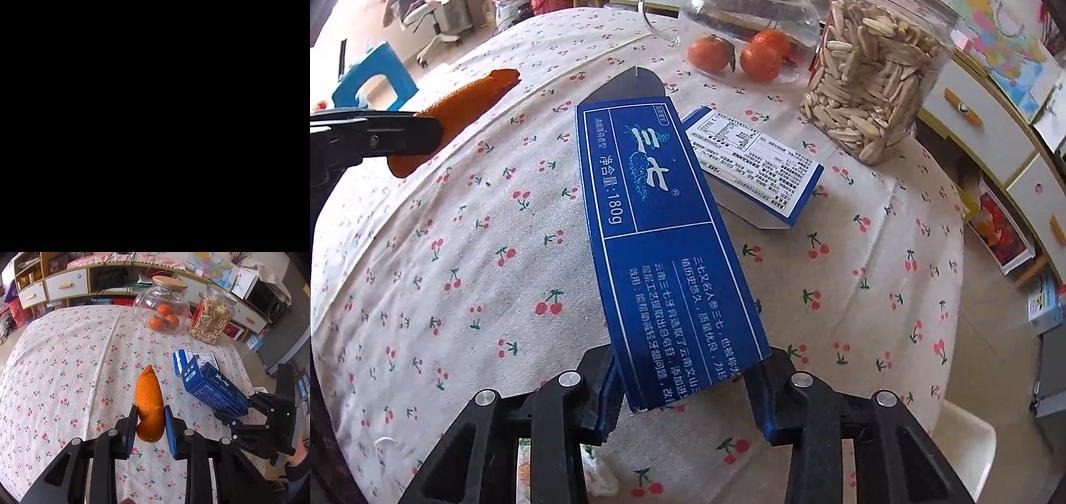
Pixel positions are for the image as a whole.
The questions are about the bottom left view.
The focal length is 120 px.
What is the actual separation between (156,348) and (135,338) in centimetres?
5.4

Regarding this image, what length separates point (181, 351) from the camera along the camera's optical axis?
250 millimetres

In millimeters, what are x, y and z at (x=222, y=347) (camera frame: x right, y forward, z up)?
(202, 319, 89)

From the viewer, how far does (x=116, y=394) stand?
0.19 meters

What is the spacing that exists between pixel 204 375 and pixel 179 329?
0.19 metres

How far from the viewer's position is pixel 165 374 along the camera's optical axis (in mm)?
234

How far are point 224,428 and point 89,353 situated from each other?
0.31 meters

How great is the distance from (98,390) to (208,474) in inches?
7.52

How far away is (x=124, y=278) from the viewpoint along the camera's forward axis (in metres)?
0.60

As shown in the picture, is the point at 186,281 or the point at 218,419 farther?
the point at 186,281

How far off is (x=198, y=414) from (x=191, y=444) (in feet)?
0.51

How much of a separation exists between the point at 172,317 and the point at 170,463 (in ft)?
0.98

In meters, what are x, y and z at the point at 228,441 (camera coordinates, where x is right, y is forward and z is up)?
(0.048, 0.061, -0.041)

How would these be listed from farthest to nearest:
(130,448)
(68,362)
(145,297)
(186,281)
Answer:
1. (186,281)
2. (145,297)
3. (68,362)
4. (130,448)

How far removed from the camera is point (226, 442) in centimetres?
6.1

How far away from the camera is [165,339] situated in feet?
0.93

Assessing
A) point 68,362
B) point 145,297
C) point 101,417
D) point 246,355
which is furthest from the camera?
point 246,355

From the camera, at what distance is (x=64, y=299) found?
59.5 cm

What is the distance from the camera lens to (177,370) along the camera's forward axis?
0.24 metres

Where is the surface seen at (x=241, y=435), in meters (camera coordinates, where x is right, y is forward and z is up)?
(0.131, 0.136, -0.086)

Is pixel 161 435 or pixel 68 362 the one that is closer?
pixel 161 435

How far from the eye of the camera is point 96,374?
0.655 ft

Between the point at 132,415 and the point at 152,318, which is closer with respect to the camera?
the point at 132,415
